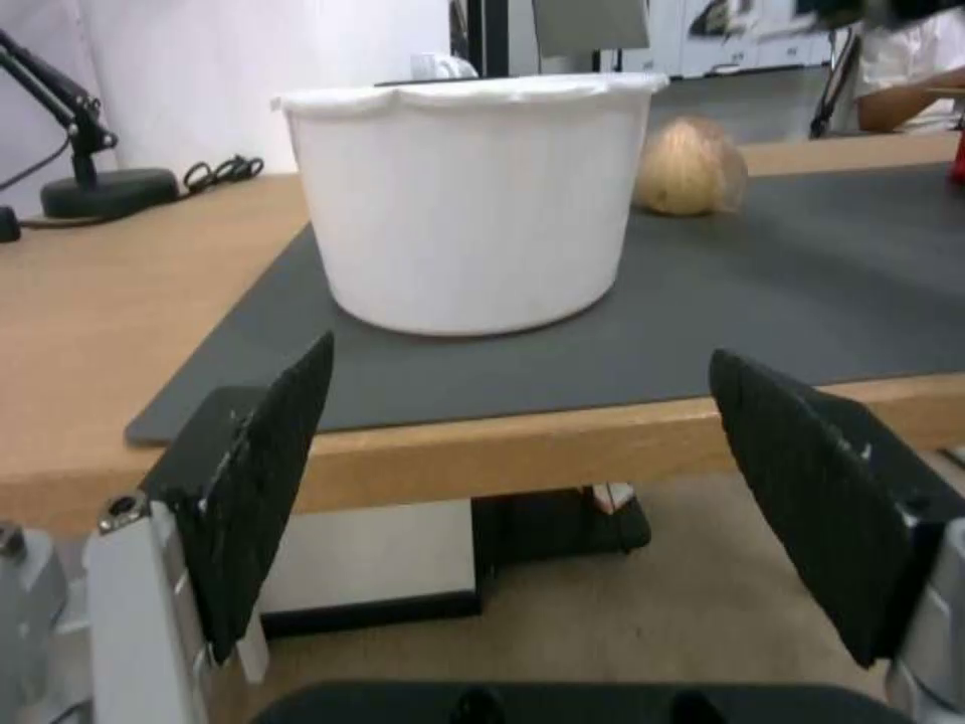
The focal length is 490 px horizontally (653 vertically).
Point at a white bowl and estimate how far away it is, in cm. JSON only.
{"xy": [470, 202], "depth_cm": 22.9}
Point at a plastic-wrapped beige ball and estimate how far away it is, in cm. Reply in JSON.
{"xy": [692, 174], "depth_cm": 42.8}
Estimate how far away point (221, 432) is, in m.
0.090
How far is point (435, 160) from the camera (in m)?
0.219
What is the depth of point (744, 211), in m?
0.461
